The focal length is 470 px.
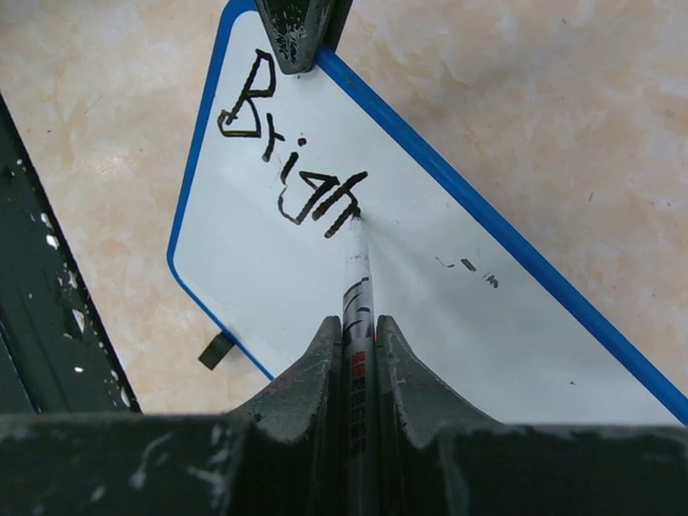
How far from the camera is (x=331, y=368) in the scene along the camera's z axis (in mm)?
97

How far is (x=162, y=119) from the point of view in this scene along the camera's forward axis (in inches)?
13.69

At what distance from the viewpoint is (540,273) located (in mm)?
148

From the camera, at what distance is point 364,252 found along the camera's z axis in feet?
0.548

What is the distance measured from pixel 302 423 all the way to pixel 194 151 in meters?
0.187

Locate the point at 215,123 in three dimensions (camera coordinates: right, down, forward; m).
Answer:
(-0.056, -0.059, 0.207)

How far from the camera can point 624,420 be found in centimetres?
15.7

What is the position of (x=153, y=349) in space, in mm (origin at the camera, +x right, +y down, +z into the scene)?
(-138, 67, 346)

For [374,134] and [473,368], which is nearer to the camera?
[374,134]

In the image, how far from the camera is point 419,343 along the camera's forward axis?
0.665 feet

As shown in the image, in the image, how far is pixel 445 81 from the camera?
331 millimetres

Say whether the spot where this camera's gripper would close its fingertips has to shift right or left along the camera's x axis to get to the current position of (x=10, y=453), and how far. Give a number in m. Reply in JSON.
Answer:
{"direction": "left", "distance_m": 0.031}

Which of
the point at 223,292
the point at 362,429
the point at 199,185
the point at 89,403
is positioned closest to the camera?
the point at 362,429

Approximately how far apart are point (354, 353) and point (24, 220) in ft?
1.133

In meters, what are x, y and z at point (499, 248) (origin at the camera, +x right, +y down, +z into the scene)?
(0.052, -0.003, 0.152)

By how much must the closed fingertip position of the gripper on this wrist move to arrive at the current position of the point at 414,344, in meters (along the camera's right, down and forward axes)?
(0.025, 0.017, 0.057)

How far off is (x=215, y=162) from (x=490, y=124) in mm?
203

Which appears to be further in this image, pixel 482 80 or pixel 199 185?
pixel 482 80

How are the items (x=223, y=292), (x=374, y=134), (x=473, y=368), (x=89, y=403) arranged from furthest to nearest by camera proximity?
(x=89, y=403) → (x=223, y=292) → (x=473, y=368) → (x=374, y=134)

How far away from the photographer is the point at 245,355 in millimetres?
340

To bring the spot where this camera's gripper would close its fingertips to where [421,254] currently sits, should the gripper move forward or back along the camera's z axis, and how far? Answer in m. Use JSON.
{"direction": "forward", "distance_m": 0.026}

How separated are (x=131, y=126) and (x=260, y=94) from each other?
0.686 feet

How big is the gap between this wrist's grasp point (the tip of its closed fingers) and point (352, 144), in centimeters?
6.5

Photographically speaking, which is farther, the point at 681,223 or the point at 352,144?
the point at 681,223

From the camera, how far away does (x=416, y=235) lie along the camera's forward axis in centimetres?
17.2

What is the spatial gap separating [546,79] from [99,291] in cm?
36.0

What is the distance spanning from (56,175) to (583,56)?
394 mm
